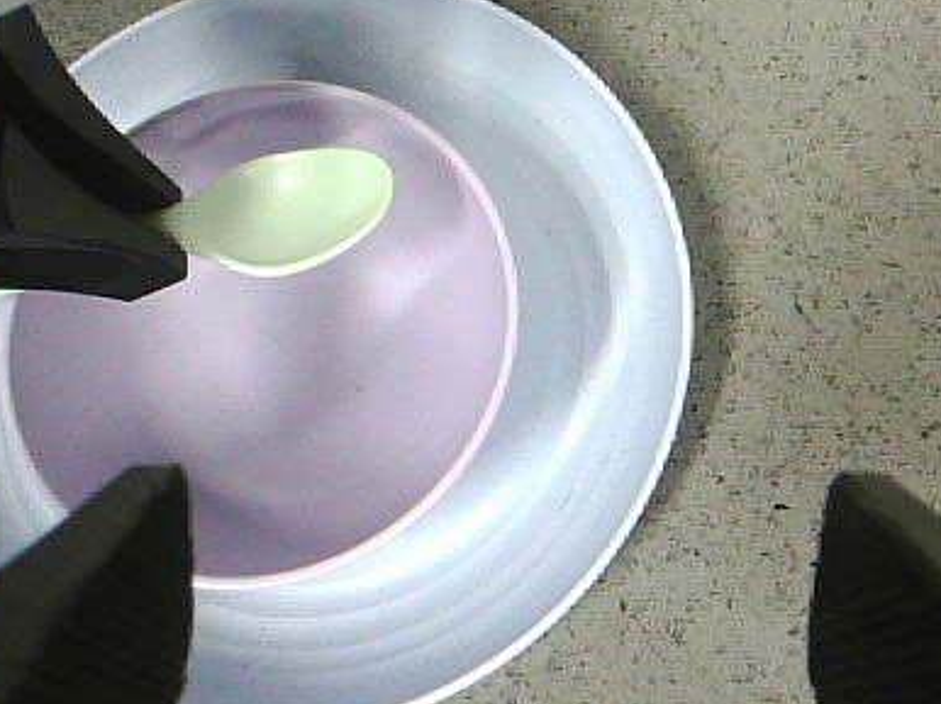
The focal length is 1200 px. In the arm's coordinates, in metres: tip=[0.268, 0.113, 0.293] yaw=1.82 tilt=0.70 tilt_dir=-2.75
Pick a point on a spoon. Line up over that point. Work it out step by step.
Spoon: at (281, 215)
Where the gripper would land: (587, 619)
Error right in the image ≈ -0.071 m
Error up in the image ≈ 0.091 m
Image right, in the arm's axes = (cos(yaw), sin(yaw)) = (cos(1.82), sin(1.82)) = (-0.247, 0.969)
Image up, in the arm's axes = (-sin(yaw), cos(yaw)) = (-0.969, -0.247)
Move = error right · image right + error up · image up = -0.071 · (-0.247, 0.969) + 0.091 · (-0.969, -0.247) = (-0.071, -0.091) m
Target = tip + move = (0.268, 0.113) + (-0.071, -0.091) = (0.197, 0.022) m
Distance to move = √((-0.071)² + (-0.091)²) = 0.115 m
Lined up before the move (within 0.02 m)? 0.115 ≥ 0.02, so no
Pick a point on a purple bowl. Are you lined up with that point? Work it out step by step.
Purple bowl: at (325, 398)
Where the gripper would land: (587, 619)
Error right in the image ≈ -0.073 m
Error up in the image ≈ 0.059 m
Image right, in the arm's axes = (cos(yaw), sin(yaw)) = (cos(1.82), sin(1.82)) = (-0.247, 0.969)
Image up, in the arm's axes = (-sin(yaw), cos(yaw)) = (-0.969, -0.247)
Move = error right · image right + error up · image up = -0.073 · (-0.247, 0.969) + 0.059 · (-0.969, -0.247) = (-0.039, -0.085) m
Target = tip + move = (0.268, 0.113) + (-0.039, -0.085) = (0.229, 0.028) m
Distance to move = √((-0.039)² + (-0.085)²) = 0.094 m
Lined up (within 0.02 m)? 0.094 ≥ 0.02, so no
